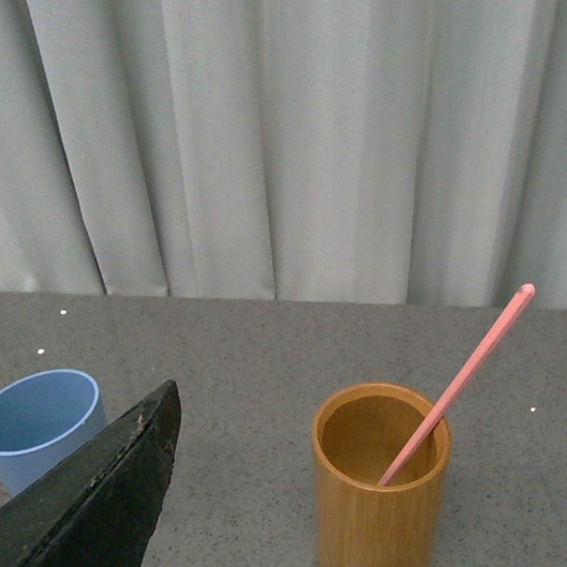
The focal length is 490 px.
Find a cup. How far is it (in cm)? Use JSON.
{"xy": [376, 530], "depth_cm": 27.4}
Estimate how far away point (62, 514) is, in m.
0.065
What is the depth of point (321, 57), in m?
0.503
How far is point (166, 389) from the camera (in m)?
0.095
